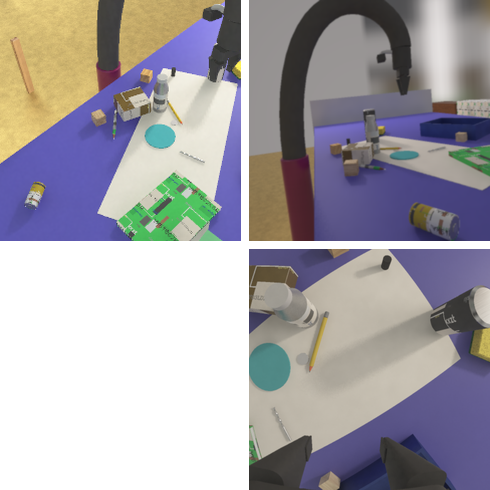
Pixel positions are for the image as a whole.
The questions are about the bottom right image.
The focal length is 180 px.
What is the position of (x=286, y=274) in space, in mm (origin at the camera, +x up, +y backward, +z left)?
(154, -245, 128)

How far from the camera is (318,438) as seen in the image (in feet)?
1.05

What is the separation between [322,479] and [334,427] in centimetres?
12.3

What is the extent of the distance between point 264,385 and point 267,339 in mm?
86

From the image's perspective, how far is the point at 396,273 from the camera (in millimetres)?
301

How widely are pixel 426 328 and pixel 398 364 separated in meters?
0.08

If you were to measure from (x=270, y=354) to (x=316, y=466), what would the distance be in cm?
23.9

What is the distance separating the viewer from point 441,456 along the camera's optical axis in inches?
13.52

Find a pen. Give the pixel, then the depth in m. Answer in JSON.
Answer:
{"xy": [318, 340], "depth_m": 0.295}

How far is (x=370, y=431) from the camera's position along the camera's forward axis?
326mm

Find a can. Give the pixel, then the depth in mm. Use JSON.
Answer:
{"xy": [467, 312], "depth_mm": 194}

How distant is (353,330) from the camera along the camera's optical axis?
30.6 cm

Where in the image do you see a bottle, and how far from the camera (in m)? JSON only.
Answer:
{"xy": [291, 305], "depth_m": 0.190}

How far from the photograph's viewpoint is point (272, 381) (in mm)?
299

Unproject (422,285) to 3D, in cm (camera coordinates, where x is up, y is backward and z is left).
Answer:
(15.3, -30.8, -10.3)

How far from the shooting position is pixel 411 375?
32.0 cm

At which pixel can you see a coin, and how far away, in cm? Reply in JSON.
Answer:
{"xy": [303, 358], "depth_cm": 30.2}

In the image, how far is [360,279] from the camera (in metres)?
0.30

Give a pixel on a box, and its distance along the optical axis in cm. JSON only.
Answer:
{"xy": [259, 284], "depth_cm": 24.3}

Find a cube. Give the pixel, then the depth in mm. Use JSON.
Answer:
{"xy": [329, 482], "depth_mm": 301}
